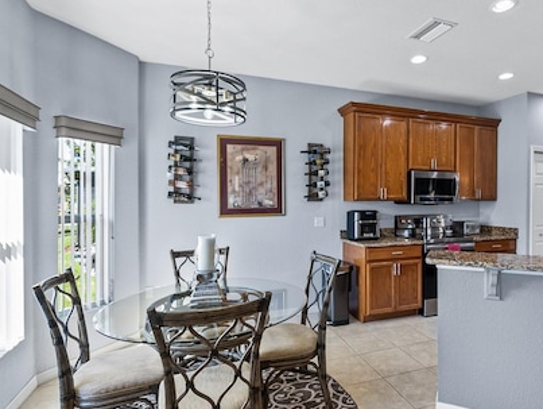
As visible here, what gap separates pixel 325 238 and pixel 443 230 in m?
1.66

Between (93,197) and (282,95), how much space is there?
7.42 feet

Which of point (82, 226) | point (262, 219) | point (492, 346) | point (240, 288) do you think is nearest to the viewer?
point (492, 346)

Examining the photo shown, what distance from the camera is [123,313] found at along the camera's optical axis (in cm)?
232

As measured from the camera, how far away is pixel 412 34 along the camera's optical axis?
2903 mm

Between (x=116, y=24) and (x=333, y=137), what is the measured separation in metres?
2.50

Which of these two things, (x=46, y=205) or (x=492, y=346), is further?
(x=46, y=205)

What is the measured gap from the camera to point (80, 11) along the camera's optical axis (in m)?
2.92

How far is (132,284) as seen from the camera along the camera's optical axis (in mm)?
3674

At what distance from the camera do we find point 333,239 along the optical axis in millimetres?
4473

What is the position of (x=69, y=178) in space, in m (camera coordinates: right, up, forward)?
(-1.65, 0.21, 3.27)

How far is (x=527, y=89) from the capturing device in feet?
13.6

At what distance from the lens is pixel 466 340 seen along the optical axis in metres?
2.11

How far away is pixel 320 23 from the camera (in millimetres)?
2832

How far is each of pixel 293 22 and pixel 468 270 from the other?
2.24 meters

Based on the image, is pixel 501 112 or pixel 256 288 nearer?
pixel 256 288

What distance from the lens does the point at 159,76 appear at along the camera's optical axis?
156 inches

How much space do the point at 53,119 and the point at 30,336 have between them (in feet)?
5.40

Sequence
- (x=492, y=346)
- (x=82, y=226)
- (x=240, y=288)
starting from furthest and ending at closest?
(x=82, y=226) → (x=240, y=288) → (x=492, y=346)

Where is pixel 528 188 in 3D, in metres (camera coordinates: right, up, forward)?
(3.37, 0.21, 4.27)

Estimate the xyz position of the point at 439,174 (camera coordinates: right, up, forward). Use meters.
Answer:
(2.22, 0.39, 4.43)

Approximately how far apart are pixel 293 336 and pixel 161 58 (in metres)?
3.01

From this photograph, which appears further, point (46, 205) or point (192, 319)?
point (46, 205)
